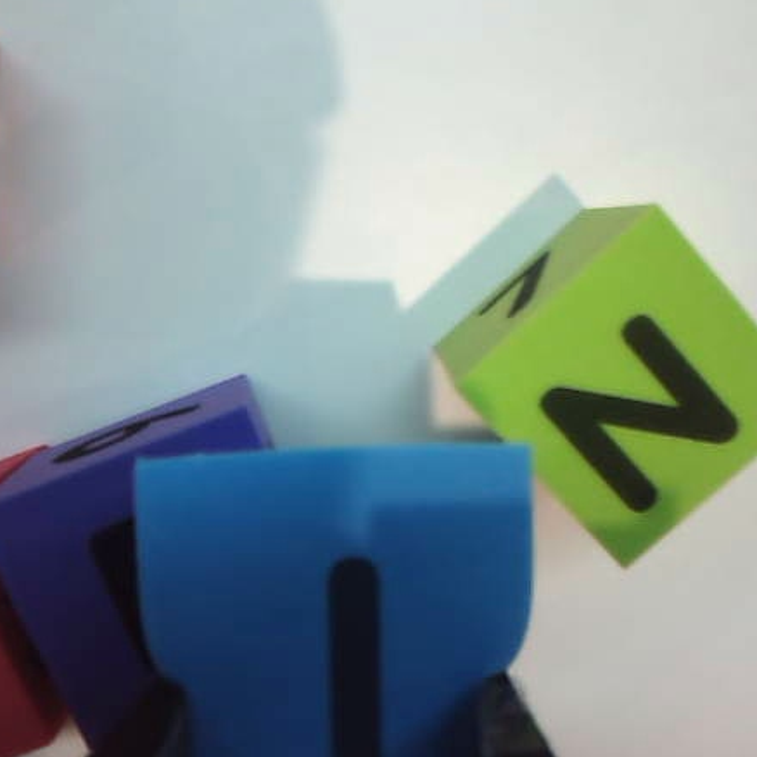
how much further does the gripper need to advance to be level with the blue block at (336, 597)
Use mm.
7 mm
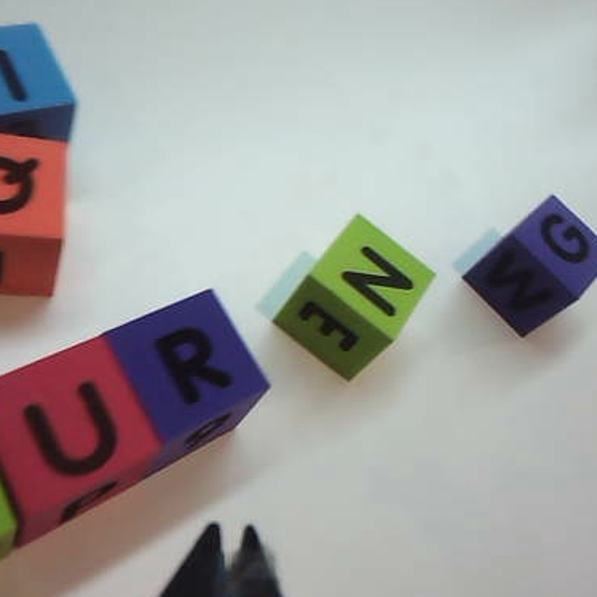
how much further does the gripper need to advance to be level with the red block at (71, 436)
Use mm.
130 mm
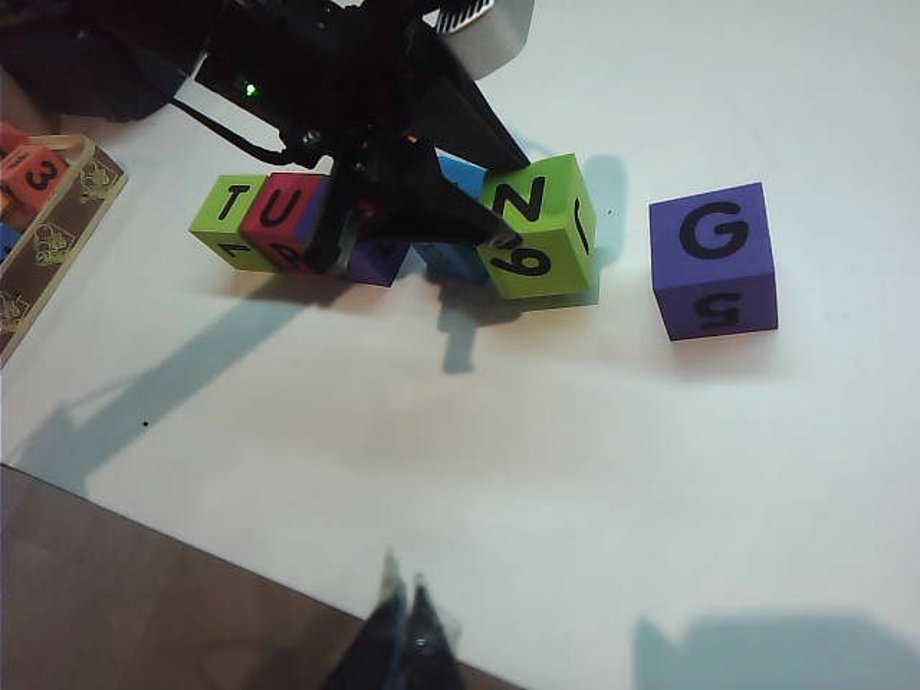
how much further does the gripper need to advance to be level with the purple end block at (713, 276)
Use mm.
200 mm
